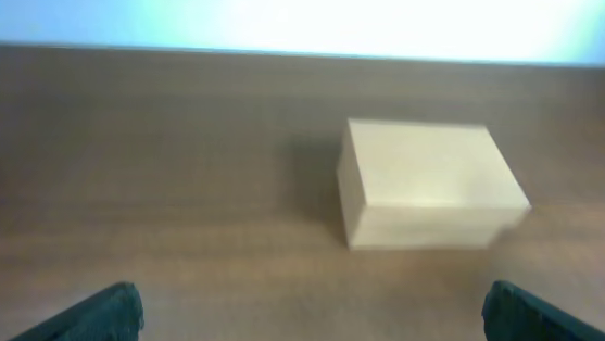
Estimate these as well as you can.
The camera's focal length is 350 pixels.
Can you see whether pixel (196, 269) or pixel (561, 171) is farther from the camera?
Pixel (561, 171).
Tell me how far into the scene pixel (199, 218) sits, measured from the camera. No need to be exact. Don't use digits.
Forty-six centimetres.
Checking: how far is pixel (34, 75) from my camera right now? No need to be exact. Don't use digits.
Sixty-two centimetres.
